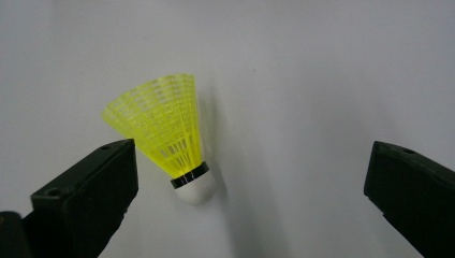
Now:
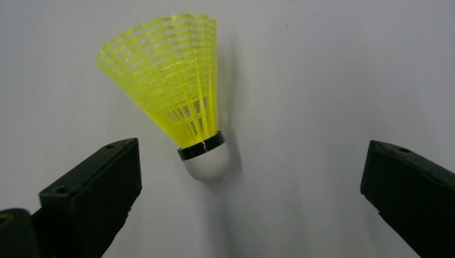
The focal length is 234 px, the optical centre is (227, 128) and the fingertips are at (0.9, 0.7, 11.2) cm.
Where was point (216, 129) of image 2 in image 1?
[201, 160]
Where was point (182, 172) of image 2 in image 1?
[176, 199]
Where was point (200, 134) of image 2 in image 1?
[187, 166]
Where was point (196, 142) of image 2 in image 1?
[185, 173]
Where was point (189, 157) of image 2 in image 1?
[180, 185]
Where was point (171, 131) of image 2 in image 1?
[164, 165]
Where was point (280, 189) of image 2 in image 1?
[262, 206]
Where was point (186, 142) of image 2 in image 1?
[177, 173]
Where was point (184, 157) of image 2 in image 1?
[176, 186]
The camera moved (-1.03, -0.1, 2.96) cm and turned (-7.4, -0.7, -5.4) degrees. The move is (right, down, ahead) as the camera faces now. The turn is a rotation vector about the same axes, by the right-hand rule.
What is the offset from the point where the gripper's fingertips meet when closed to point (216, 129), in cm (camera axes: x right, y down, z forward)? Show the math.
Match in image 1: (201, 160)
Lens distortion: small
Corrected for the turn = (201, 160) rotated by (7.4, 0.7, 5.4) degrees = (203, 127)
Shift in x = 203 - 216 = -13 px
Pixels from centre = 203 - 227 = -24 px
Depth = (focal length · move right - pixels from centre · move ahead) / shift = (234 · (-1.03) - (-24) · 2.96) / (-13) = (-241.02 - (-71.04)) / (-13) = -169.98 / (-13) = 13.1 cm
Right of the camera = (x - centre x) · depth / focal length = (216 - 227) · 13.1 / 234 = -0.6 cm
Down from the camera = (y - centre y) · depth / focal length = (129 - 128) · 13.1 / 234 = 0.1 cm
Offset = (right, down, depth) - fingertips = (-0.6, 0.1, 13.1) - (0.9, 0.7, 11.2) = (-1.5, -0.6, 1.9) cm
Would the fingertips close on that exact spot? no
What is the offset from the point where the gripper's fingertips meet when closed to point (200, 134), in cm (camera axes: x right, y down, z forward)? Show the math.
Match in image 1: (187, 166)
Lens distortion: small, but the point shifts too little to triangulate reliably
Depth by eye ≈ 11.9 cm
Right of the camera = (x - centre x) · depth / focal length = (200 - 227) · 11.9 / 234 = -1.4 cm
Down from the camera = (y - centre y) · depth / focal length = (134 - 128) · 11.9 / 234 = 0.3 cm
Offset = (right, down, depth) - fingertips = (-1.4, 0.3, 11.9) - (0.9, 0.7, 11.2) = (-2.3, -0.4, 0.7) cm
Would the fingertips close on that exact spot? maybe
